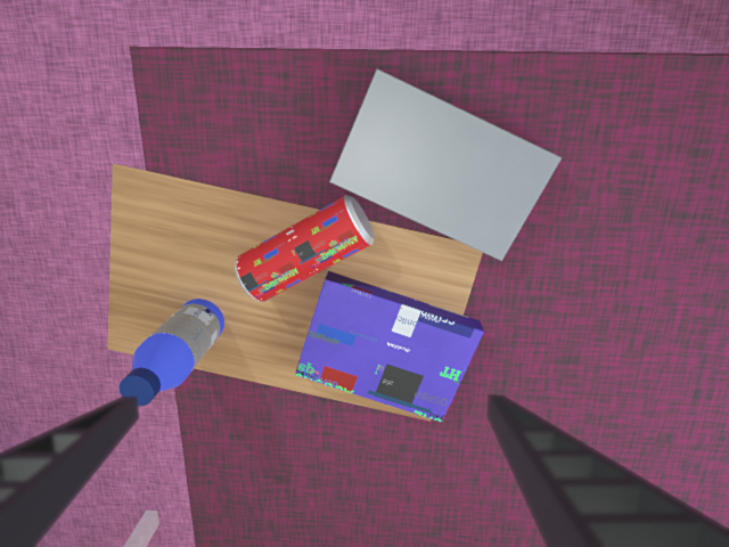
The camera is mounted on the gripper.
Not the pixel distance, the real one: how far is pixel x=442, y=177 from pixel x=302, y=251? roughly 14.5 centimetres
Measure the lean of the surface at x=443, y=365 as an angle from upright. roughly 90°
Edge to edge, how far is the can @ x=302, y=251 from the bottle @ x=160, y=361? roughly 6.1 centimetres
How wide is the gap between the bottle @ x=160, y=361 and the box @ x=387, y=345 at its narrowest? roughly 9.2 centimetres
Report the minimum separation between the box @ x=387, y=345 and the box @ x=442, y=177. roughly 7.6 centimetres
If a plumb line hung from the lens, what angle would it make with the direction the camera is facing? roughly 20°
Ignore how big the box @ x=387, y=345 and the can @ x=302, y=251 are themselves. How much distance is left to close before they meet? roughly 0.9 centimetres
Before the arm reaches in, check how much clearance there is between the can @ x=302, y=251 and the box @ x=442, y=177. roughly 0.5 centimetres
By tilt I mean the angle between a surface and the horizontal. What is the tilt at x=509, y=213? roughly 0°
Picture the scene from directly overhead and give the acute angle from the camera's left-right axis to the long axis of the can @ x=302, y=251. roughly 30°
